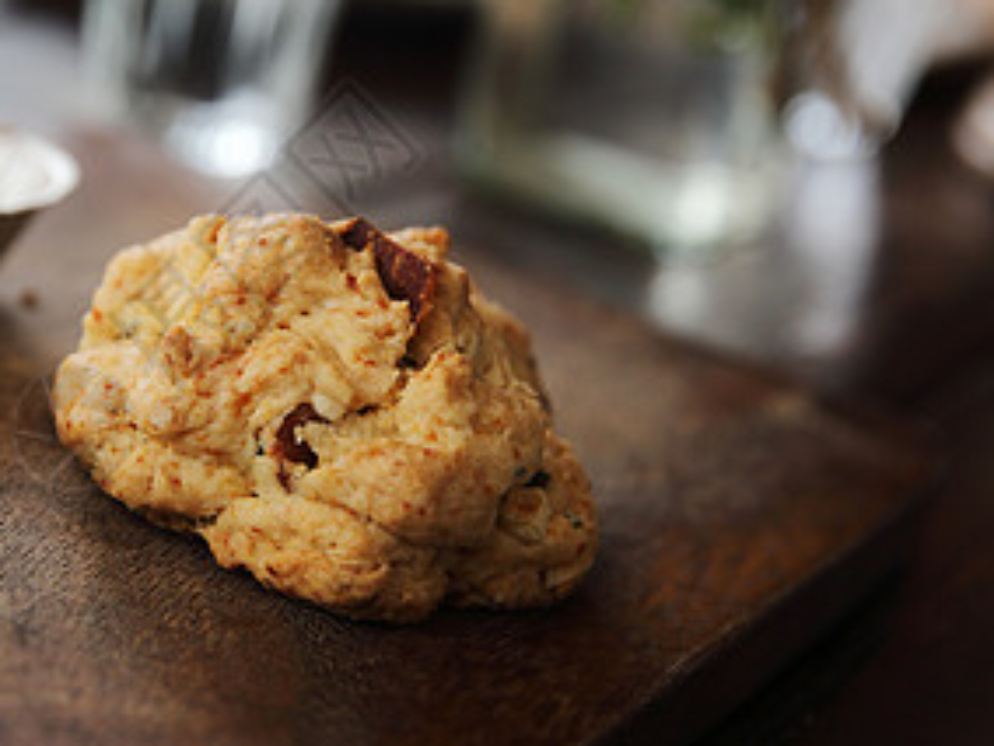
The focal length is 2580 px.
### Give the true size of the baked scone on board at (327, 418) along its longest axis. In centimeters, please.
approximately 8.6 centimeters

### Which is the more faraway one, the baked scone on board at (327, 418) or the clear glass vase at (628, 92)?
the clear glass vase

